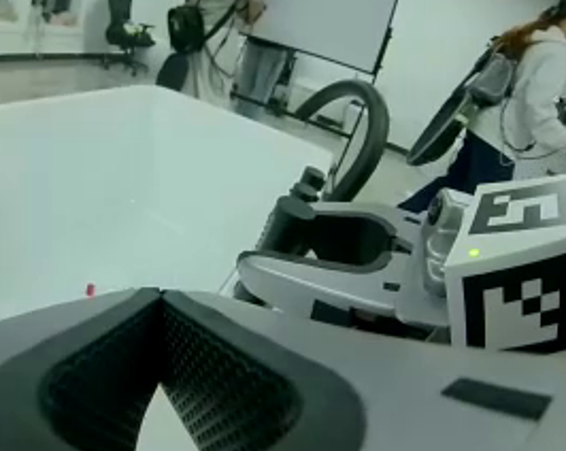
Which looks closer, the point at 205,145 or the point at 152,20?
the point at 205,145

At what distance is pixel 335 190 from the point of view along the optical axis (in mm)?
372

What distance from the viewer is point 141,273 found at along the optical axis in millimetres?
980

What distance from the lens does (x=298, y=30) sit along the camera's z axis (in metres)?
1.896

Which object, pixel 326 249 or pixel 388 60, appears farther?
pixel 388 60

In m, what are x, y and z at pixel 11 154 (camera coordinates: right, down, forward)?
(-0.602, -0.132, 0.544)

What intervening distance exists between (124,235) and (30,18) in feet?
9.880

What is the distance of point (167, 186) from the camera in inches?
44.54

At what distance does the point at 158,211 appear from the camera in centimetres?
117.2

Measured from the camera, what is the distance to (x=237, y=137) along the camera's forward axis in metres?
1.012

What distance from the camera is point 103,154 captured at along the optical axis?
860 mm

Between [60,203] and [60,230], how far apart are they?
9.1 cm

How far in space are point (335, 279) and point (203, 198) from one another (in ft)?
3.264

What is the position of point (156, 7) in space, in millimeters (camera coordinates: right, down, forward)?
(-1618, -3068, 3611)

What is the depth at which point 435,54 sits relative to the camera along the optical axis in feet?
11.549

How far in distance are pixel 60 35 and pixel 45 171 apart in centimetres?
325.0

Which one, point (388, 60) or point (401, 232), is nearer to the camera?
point (401, 232)

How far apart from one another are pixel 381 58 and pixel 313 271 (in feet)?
6.962

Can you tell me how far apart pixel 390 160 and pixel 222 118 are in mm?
2963

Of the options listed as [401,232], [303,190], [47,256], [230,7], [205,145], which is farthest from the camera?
[230,7]

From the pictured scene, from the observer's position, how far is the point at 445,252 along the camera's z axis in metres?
0.189

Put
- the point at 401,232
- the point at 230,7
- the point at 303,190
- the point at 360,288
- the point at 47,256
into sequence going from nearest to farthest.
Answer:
1. the point at 360,288
2. the point at 401,232
3. the point at 303,190
4. the point at 47,256
5. the point at 230,7

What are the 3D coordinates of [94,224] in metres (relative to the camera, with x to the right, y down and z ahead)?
(-0.585, 0.023, 0.923)
